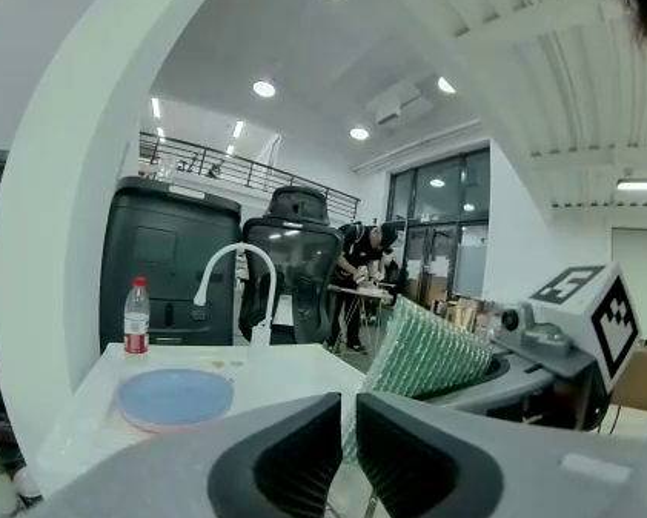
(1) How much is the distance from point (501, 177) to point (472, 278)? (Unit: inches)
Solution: About 100.1 inches, straight-line.
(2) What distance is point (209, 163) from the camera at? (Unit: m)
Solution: About 6.083 meters.
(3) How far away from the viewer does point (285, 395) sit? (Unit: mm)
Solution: It's 536 millimeters away.
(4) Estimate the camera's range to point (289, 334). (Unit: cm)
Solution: It's 119.7 centimeters away.
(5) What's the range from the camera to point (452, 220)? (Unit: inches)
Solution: Close to 230.2 inches.
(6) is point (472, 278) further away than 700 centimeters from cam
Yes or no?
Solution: No
